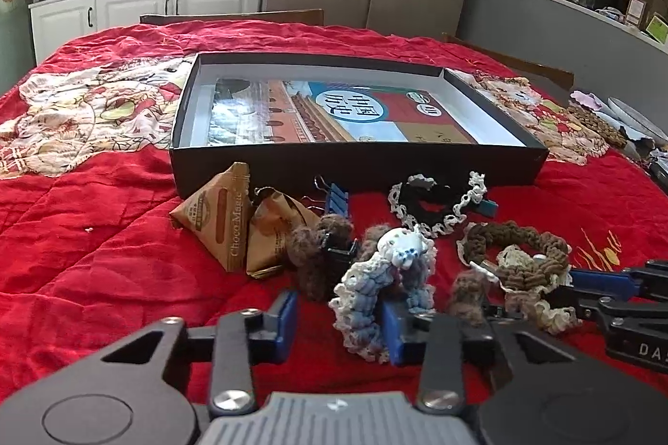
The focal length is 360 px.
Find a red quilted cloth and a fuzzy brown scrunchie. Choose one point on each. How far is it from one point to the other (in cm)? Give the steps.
Red quilted cloth: at (48, 290), depth ≈ 15.2 cm
Fuzzy brown scrunchie: at (304, 242), depth ≈ 17.0 cm
Offset across the image ≈ 15.4 cm
Depth offset = 17.0 − 15.2 = 1.8 cm
Straight-line distance = √(offset across the image² + depth offset²) = √(15.4² + 1.8²) = 15.5 cm
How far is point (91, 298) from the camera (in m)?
0.156
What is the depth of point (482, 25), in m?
1.416
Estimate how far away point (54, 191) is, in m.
0.212
